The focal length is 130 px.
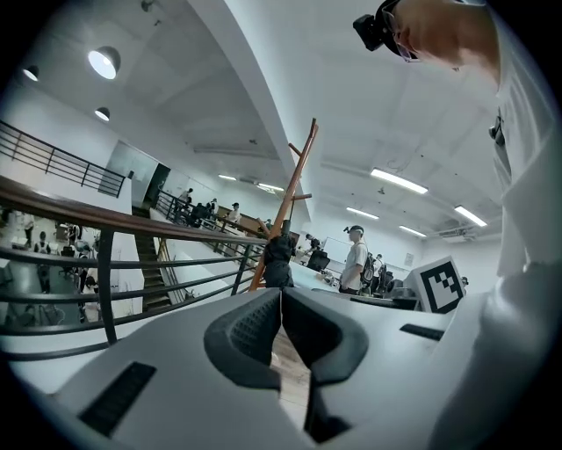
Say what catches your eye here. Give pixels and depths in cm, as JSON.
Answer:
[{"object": "umbrella", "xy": [278, 263], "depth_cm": 48.9}]

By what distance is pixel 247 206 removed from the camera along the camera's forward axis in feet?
20.636

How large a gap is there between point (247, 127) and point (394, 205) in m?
5.654

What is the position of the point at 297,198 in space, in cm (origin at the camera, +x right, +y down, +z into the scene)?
(7.3, -10.2, 56.2)

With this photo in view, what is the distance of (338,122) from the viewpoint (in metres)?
2.241

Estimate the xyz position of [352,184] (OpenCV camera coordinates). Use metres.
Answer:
(2.549, -1.337, 4.263)

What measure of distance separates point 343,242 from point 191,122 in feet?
23.905

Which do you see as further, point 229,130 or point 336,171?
point 336,171

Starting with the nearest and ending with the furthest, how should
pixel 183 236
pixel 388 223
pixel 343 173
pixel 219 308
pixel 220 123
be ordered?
pixel 219 308 < pixel 183 236 < pixel 220 123 < pixel 343 173 < pixel 388 223

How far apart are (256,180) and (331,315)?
652.8cm

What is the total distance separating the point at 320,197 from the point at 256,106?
17.839 feet

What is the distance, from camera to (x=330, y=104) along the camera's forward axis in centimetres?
188.2

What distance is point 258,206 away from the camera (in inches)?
250.34

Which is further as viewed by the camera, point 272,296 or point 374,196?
point 374,196

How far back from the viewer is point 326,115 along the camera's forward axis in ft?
7.153

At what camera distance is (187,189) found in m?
5.073

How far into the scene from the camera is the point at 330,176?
170.73 inches

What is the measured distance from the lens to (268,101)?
941mm
